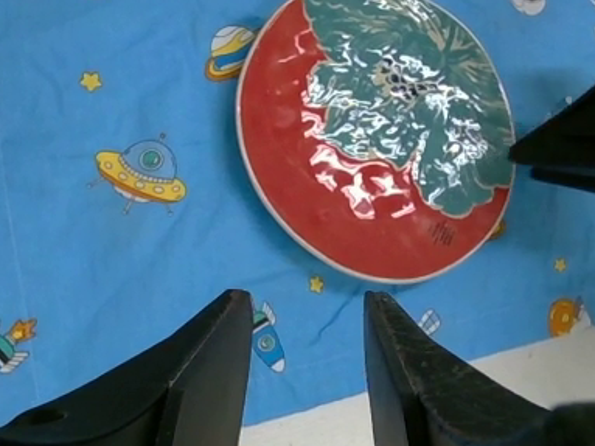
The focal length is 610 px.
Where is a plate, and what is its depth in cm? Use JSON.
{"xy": [373, 131], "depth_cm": 43.3}
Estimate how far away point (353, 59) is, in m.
0.434
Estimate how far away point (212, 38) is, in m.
0.405
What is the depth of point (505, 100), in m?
0.463
